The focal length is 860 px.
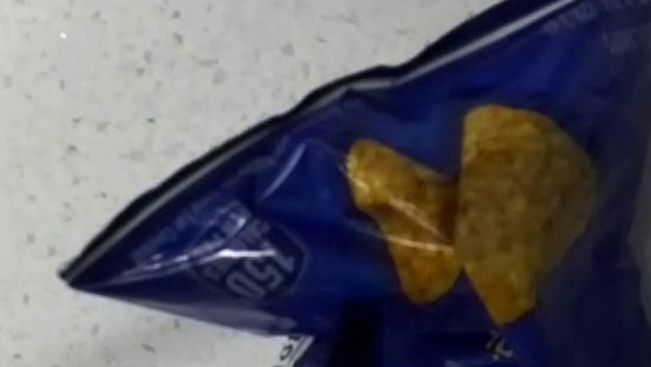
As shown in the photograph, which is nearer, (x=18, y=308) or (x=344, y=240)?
(x=344, y=240)

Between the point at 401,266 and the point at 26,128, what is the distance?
12.5 centimetres

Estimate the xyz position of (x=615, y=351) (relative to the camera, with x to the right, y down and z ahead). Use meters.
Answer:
(0.063, 0.037, 0.180)

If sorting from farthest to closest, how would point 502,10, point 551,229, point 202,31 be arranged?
point 202,31 > point 502,10 > point 551,229

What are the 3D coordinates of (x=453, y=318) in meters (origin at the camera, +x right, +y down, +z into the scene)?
(0.024, 0.025, 0.156)

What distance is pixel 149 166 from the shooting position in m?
0.232

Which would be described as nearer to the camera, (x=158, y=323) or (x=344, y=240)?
(x=344, y=240)

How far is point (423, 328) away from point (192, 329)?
9.5cm

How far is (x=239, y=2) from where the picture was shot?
0.718 ft

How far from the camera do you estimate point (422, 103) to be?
165 millimetres

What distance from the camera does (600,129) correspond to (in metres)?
0.160

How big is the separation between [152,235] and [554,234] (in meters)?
0.073

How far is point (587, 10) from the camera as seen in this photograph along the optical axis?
0.171m

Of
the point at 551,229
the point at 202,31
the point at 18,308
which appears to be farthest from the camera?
the point at 18,308

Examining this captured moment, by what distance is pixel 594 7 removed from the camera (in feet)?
0.561

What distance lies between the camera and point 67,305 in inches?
9.64

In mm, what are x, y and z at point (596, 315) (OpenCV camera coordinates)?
(56, 28, 173)

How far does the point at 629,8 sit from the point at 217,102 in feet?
0.343

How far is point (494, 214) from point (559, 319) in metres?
0.025

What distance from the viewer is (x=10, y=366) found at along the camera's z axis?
0.253 metres

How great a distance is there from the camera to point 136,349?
0.800 ft

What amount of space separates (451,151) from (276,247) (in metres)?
0.036
